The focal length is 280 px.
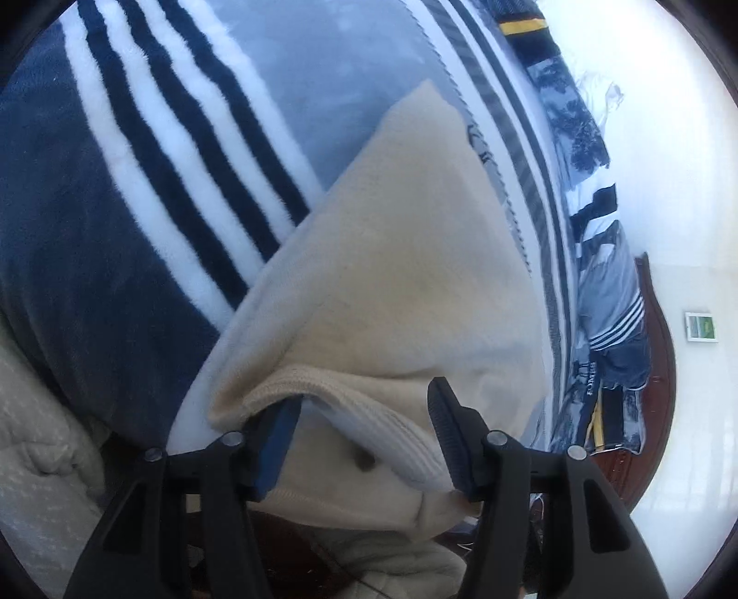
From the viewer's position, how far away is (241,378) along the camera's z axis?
10.5cm

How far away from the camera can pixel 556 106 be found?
0.55 m

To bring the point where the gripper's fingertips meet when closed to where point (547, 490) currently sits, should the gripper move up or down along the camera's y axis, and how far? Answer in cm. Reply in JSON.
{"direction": "down", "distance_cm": 2.2}

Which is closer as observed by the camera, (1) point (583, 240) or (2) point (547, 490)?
(2) point (547, 490)

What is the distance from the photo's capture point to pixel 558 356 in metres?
0.63

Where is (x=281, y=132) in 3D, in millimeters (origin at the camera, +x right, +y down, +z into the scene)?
(-42, -86, 114)

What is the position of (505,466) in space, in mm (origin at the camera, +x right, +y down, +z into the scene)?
(37, 42, 61)

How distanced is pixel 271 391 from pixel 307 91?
15.3cm

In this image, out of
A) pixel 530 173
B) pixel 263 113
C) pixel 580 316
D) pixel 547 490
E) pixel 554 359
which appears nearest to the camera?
pixel 547 490

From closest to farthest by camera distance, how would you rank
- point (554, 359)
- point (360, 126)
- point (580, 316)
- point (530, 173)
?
point (360, 126) → point (530, 173) → point (554, 359) → point (580, 316)

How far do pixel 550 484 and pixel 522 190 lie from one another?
45.5 cm

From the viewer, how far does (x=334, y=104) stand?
0.13 metres

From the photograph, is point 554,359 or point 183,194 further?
point 554,359

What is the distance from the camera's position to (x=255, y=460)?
6.9 cm

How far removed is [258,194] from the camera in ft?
0.36

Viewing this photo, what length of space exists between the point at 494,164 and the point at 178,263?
0.38 meters

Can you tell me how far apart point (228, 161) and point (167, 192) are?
0.100 ft

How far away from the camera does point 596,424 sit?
77.0 centimetres

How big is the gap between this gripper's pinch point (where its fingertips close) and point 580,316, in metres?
1.05

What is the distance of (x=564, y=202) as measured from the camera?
0.65 m

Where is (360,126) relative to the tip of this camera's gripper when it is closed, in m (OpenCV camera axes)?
(-0.003, -0.146, 0.016)

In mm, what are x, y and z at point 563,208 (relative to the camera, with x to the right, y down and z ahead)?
(568, -289, 630)

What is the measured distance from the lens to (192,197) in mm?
90

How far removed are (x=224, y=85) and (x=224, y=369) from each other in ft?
0.43

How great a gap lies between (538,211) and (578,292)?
22.43 inches

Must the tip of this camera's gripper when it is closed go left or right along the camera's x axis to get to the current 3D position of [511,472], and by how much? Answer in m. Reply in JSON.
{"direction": "right", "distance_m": 0.038}

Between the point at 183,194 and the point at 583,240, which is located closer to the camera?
the point at 183,194
